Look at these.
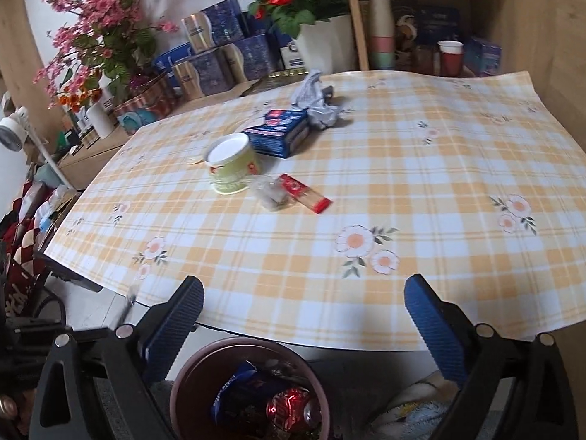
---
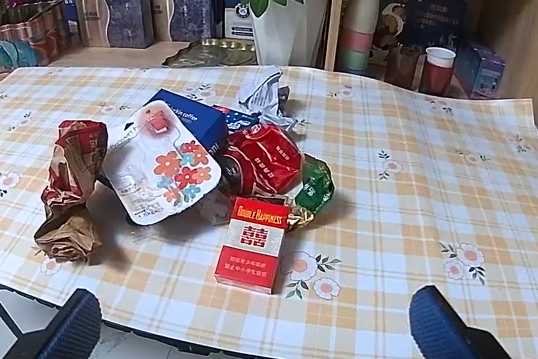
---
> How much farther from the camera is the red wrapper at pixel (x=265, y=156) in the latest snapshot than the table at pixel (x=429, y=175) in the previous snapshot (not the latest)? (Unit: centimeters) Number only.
19.8
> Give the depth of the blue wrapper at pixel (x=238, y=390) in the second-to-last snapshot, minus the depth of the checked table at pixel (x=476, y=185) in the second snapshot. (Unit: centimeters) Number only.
-14.9
